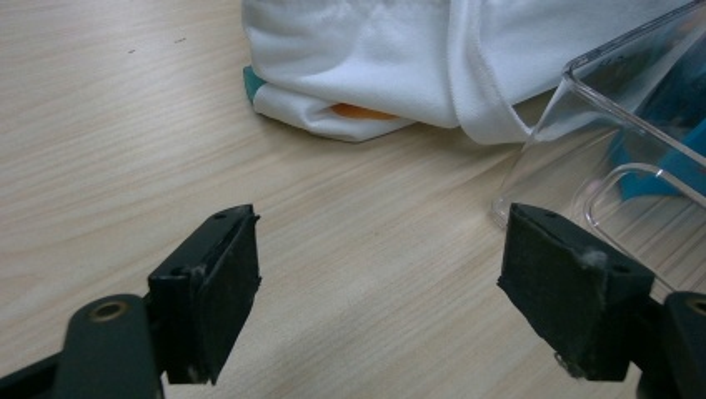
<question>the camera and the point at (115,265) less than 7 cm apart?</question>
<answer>No.</answer>
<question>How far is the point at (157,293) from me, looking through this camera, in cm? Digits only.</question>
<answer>6.5</answer>
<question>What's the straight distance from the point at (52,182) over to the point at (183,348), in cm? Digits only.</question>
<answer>16.6</answer>
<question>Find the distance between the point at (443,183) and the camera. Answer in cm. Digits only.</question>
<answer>19.5</answer>
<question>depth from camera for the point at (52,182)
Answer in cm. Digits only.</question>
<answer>17.8</answer>
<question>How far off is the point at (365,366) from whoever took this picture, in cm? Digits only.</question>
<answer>13.6</answer>
